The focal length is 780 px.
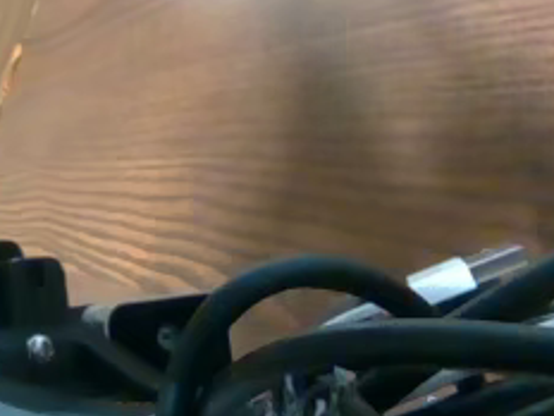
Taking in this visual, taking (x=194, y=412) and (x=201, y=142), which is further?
(x=201, y=142)

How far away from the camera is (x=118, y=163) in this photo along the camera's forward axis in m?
0.52

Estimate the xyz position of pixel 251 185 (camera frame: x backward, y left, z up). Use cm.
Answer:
(-39.5, 1.4, 1.2)

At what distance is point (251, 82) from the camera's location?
0.42 m

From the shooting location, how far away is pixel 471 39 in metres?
0.32

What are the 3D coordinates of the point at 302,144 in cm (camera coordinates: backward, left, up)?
(-37.5, -1.0, 3.0)

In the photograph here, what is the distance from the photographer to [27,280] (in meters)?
0.20

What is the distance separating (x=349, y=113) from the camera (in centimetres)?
35.8

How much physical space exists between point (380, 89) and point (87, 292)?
0.798ft

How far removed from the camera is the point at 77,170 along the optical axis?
1.840 ft

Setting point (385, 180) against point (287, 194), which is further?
point (287, 194)

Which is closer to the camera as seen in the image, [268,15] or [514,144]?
[514,144]

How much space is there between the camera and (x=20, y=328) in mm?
179

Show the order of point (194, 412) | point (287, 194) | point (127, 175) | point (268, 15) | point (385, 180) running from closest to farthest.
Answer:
point (194, 412), point (385, 180), point (287, 194), point (268, 15), point (127, 175)

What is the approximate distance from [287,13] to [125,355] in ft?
0.90

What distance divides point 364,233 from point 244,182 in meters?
0.09

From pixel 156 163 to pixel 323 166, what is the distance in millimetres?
150

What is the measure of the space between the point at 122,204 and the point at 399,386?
395 mm

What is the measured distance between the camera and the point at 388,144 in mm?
334

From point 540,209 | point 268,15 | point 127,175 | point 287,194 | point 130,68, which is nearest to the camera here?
point 540,209

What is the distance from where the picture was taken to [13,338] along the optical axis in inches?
6.83

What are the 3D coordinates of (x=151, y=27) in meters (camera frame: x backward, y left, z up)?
(-0.541, 0.089, 0.129)

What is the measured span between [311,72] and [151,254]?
0.462 feet
